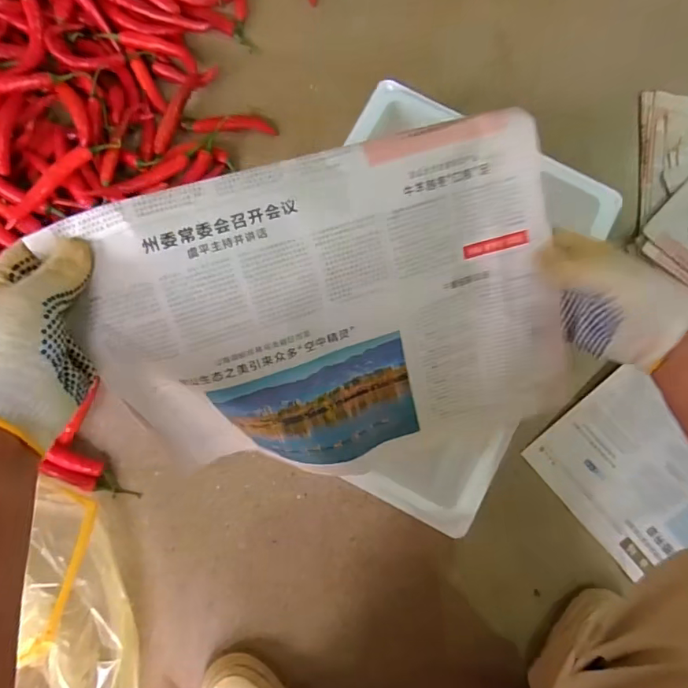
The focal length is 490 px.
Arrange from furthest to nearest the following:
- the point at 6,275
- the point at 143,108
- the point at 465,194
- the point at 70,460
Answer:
the point at 143,108
the point at 70,460
the point at 465,194
the point at 6,275

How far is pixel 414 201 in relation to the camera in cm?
38.5

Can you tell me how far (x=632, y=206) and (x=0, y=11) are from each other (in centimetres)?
86.7

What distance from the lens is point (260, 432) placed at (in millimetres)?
414

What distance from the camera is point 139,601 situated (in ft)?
1.954

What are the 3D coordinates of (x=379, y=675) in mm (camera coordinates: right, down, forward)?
(43, 398, 587)

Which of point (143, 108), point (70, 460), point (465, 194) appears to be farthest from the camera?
point (143, 108)

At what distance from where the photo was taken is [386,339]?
404 millimetres

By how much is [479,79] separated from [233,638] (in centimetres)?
79.6

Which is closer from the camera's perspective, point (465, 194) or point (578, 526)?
point (465, 194)

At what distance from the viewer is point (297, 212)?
0.368 meters

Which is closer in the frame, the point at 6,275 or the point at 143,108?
the point at 6,275

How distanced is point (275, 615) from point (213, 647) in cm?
7.9

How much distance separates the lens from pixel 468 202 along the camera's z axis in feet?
1.312

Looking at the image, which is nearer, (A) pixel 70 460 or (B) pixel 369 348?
(B) pixel 369 348

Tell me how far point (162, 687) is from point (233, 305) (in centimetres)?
50.1

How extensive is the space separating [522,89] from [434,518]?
0.582m

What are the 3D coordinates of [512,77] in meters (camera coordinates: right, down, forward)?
(0.233, -0.368, 0.679)

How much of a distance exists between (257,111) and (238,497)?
50.6cm

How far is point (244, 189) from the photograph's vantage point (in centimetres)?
36.2

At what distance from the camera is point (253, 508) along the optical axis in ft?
2.011

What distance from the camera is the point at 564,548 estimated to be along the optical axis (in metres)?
0.597

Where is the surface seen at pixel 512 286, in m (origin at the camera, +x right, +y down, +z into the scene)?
(0.144, -0.048, 0.415)
